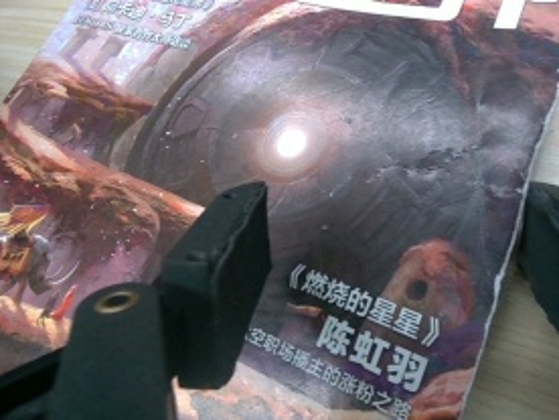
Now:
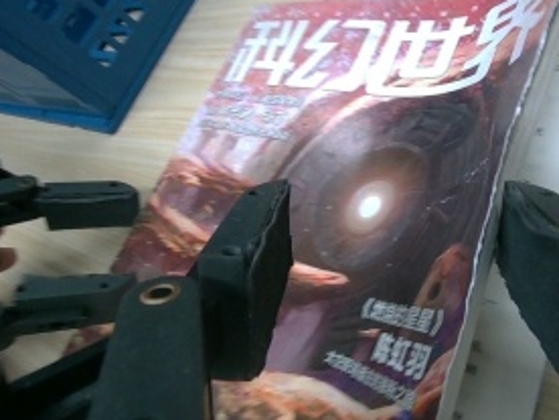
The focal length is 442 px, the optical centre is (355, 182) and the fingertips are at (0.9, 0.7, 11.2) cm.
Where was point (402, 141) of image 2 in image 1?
[335, 65]
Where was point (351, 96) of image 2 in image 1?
[274, 2]
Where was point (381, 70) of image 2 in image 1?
out of view
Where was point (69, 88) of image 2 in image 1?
out of view
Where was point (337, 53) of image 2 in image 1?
out of view
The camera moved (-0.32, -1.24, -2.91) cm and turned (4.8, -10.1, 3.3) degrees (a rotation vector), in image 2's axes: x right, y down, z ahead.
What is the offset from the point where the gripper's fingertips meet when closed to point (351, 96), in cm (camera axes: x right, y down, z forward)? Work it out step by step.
Same point in image 1: (274, 2)
Lens distortion: small
With the camera's turn undone = (274, 2) rotated by (-4.8, 10.1, -3.3) degrees = (345, 49)
Shift in y = 49 - 96 = -47 px
Pixels from centre = 49 - 182 = -133 px
Depth = (focal length * move down - pixels from centre * move ahead) / shift = (442 * (-1.24) - (-133) * (-2.91)) / (-47) = (-548.08 - 387.03) / (-47) = -935.11 / (-47) = 19.9 cm
Right of the camera = (x - centre x) * depth / focal length = (351 - 355) * 19.9 / 442 = -0.2 cm
Down from the camera = (y - centre y) * depth / focal length = (96 - 182) * 19.9 / 442 = -3.9 cm
From the fingertips = (right, down, depth) - fingertips = (-0.2, -3.9, 19.9) - (0.9, 0.7, 11.2) = (-1.1, -4.6, 8.7) cm
Between the fingers? no
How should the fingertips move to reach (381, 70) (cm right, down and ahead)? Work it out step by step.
Same point in image 1: out of view, so can't triangulate
Depth by eye: about 19.9 cm
Right of the camera = (x - centre x) * depth / focal length = (381 - 355) * 19.9 / 442 = 1.2 cm
Down from the camera = (y - centre y) * depth / focal length = (70 - 182) * 19.9 / 442 = -5.0 cm
From the fingertips = (right, down, depth) - fingertips = (1.2, -5.0, 19.9) - (0.9, 0.7, 11.2) = (0.3, -5.7, 8.7) cm
Between the fingers? no
